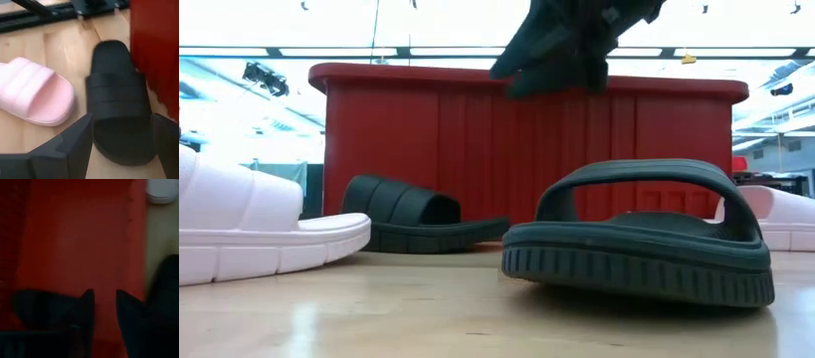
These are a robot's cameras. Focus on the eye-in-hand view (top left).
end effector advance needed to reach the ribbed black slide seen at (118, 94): 5.0in.
